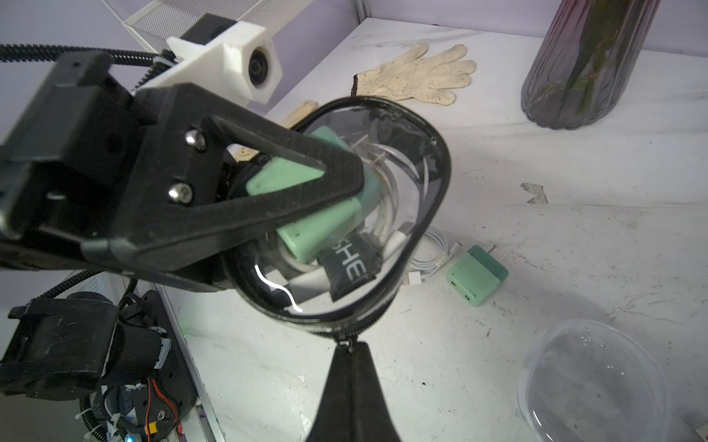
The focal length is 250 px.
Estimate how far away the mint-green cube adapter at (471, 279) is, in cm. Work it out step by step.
True size ≈ 4.9 cm
Edge pixels: (459, 293), (493, 257)
Size in the image = √((493 - 459)² + (293 - 257)²) = 50 px
Depth = focal length · true size / size in the image = 250 · 4.9 / 50 = 24.5 cm
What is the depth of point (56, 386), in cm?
23.5
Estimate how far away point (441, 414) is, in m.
0.230
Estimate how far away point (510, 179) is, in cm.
31.8
